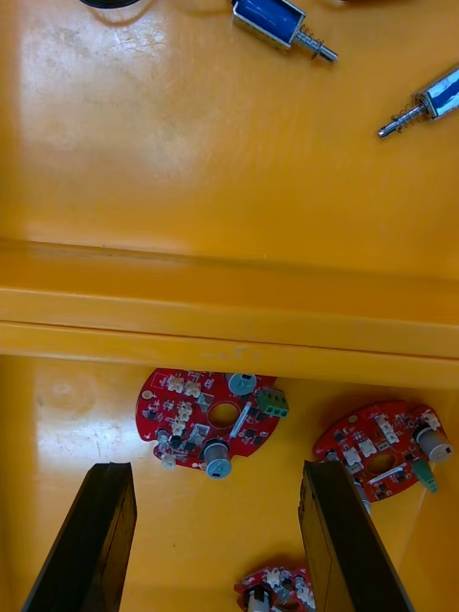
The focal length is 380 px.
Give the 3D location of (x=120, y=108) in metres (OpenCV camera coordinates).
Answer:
(-0.050, -0.095, 0.189)

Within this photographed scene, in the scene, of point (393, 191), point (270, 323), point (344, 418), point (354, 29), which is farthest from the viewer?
point (344, 418)

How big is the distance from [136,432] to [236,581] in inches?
6.19

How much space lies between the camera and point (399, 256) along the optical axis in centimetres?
21.3

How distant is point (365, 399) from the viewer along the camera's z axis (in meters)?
0.240

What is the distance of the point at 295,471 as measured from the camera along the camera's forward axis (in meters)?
0.259

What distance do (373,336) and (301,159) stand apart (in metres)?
0.099

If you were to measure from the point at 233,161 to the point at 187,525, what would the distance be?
253 mm

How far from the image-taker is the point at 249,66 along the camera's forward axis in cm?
18.3

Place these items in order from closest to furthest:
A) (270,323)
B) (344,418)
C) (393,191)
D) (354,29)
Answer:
(270,323)
(354,29)
(393,191)
(344,418)

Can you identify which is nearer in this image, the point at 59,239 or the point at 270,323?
the point at 270,323

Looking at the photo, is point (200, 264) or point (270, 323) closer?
point (270, 323)

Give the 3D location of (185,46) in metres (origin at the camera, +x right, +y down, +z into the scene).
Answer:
(-0.017, -0.121, 0.180)

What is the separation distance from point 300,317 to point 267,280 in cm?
4.0

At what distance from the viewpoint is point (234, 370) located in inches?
6.41

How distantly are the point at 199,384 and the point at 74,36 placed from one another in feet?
0.629

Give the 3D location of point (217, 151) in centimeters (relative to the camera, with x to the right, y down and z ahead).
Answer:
(-0.2, -7.6, 19.5)

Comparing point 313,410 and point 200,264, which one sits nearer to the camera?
point 200,264

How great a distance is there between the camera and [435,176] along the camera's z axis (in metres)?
0.200

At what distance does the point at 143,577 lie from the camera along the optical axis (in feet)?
0.949

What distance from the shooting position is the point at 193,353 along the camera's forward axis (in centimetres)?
16.0

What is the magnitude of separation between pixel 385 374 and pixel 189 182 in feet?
0.442

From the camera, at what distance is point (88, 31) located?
7.01 inches
